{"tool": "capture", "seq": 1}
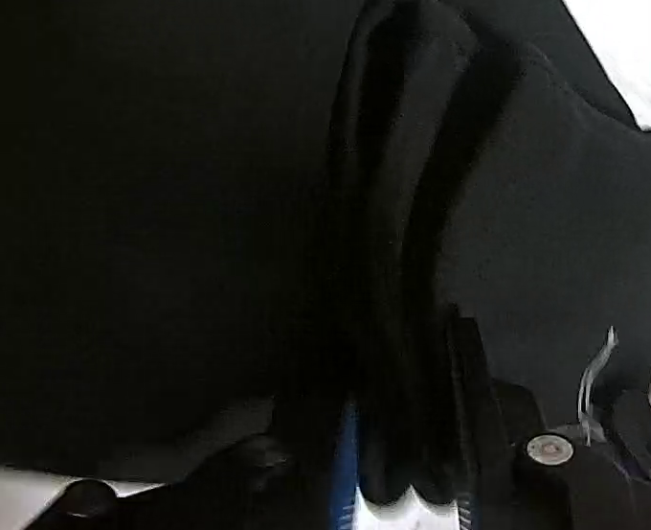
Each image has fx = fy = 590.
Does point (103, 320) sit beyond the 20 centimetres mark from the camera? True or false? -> False
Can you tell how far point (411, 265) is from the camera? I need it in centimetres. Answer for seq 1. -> ~12.5 centimetres
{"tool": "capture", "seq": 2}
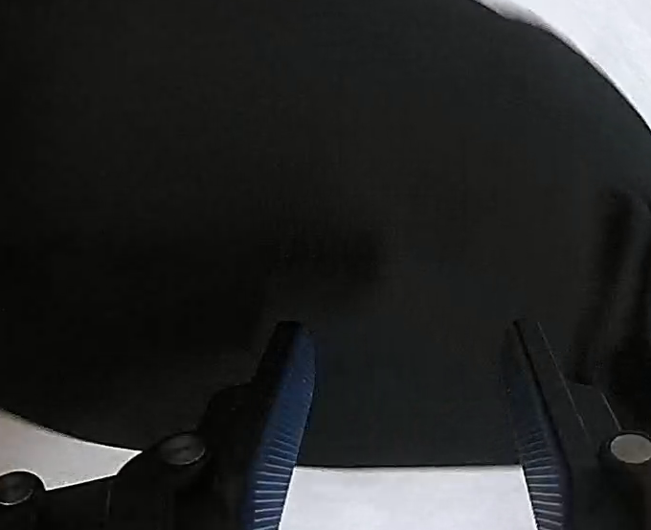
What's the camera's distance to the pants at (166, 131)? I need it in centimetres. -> ~13.8 centimetres
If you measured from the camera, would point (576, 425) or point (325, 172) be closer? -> Point (576, 425)
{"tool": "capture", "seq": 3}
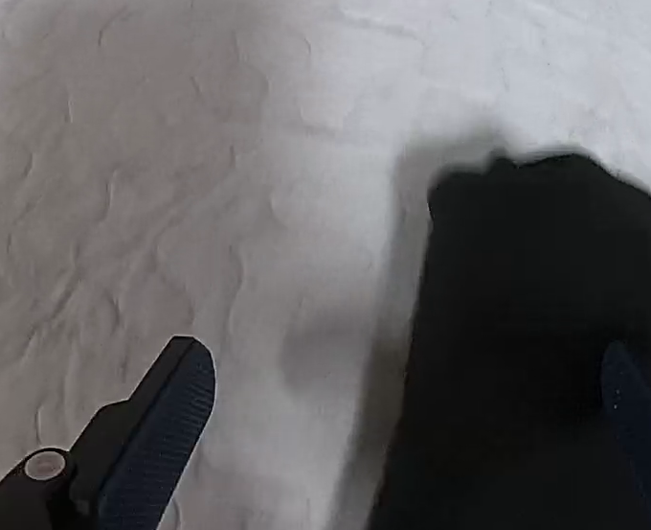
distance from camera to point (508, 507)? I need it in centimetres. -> ~11.4 centimetres
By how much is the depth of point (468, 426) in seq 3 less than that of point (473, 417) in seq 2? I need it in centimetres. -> 6.7 centimetres
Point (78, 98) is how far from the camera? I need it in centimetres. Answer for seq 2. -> ~12.8 centimetres
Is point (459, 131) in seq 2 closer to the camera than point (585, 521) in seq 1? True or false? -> False
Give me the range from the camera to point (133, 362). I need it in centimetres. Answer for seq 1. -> ~10.0 centimetres
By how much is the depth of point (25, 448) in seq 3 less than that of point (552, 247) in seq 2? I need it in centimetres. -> 6.7 centimetres
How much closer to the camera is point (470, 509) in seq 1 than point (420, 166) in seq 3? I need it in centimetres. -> 8.7 centimetres
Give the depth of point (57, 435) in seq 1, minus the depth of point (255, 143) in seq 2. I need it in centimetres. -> -5.5 centimetres
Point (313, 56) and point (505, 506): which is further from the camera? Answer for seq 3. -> Point (313, 56)
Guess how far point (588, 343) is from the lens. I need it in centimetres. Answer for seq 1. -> ~17.3 centimetres
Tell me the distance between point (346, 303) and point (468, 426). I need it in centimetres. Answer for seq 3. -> ~4.6 centimetres
